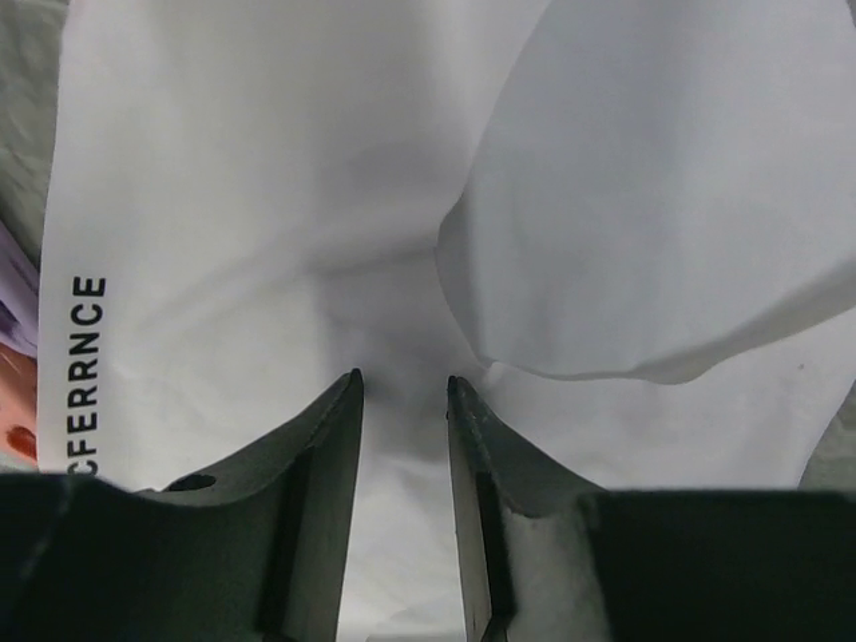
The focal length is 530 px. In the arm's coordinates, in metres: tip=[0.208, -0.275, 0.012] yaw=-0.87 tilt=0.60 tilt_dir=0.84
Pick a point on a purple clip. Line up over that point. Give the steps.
Purple clip: pixel (22, 321)
Where the gripper would land: (407, 381)
Gap right in the picture ≈ -0.108 m
Gap up in the picture ≈ 0.018 m
Picture right, in the arm's axes = (cos(yaw), sin(yaw)) = (cos(-0.87), sin(-0.87)) = (0.645, -0.764)
Picture up, in the arm's axes = (-sin(yaw), cos(yaw)) = (0.764, 0.645)
Move = gap right * picture right + gap up * picture up = -0.108 * (0.645, -0.764) + 0.018 * (0.764, 0.645) = (-0.056, 0.094) m
New position = tip + move = (0.208, -0.275) + (-0.056, 0.094) = (0.152, -0.181) m
Length of the move = sqrt((-0.056)^2 + 0.094^2) = 0.109 m
Already lined up (within 0.02 m)? 0.109 >= 0.02, so no
